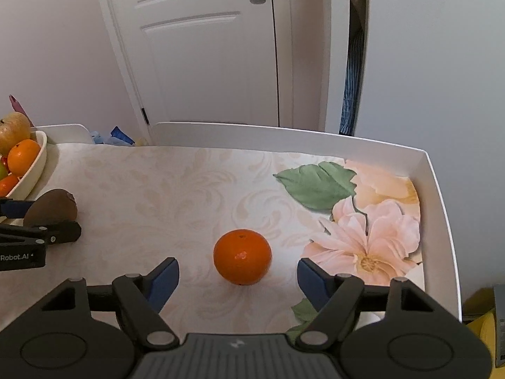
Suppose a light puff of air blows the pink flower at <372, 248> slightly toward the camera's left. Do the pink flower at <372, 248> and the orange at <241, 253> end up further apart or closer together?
closer together
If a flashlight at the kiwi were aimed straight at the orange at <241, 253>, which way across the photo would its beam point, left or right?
right
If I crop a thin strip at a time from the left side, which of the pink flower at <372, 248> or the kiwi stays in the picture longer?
the pink flower
